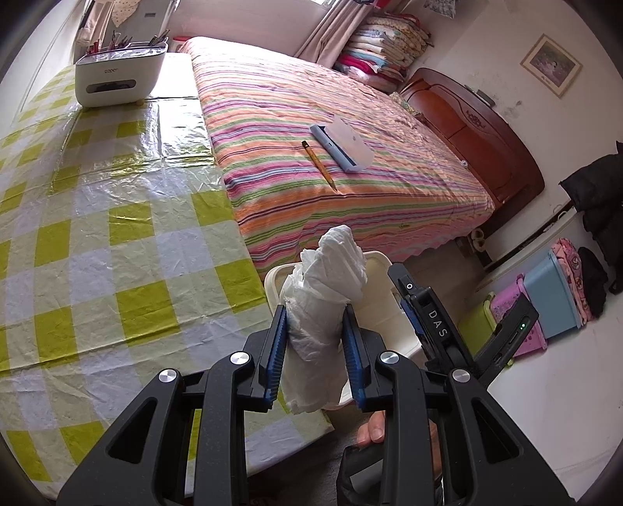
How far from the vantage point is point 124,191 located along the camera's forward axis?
22.9 cm

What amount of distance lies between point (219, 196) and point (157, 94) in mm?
373

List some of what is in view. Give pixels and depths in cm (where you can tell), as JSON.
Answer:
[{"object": "table", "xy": [97, 241]}, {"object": "striped multicoloured cover", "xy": [279, 136], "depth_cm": 44.1}, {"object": "dark red wooden headboard", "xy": [471, 129], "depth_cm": 157.6}, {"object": "cream plastic waste bin", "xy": [376, 304], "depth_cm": 39.7}, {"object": "yellow pencil", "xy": [319, 166], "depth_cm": 43.3}]

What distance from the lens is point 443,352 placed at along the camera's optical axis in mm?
143

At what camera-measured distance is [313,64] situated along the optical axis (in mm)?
1236

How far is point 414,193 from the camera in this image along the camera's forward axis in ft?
2.033

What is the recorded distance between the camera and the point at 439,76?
5.478 ft

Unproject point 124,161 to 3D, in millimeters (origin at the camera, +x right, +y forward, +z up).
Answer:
(-274, 249, 137)

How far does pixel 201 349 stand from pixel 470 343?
1.373 meters

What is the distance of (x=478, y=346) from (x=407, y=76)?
2.691m

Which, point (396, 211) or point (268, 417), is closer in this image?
point (268, 417)

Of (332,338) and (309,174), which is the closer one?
(332,338)

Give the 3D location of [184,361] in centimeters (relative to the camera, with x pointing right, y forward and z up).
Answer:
(-11.4, 17.7, -9.4)

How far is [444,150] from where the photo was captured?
1476mm

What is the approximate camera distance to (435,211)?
744mm

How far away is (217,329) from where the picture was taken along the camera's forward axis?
20.9 centimetres

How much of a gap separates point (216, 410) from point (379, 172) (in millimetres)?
597

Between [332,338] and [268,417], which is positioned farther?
[268,417]
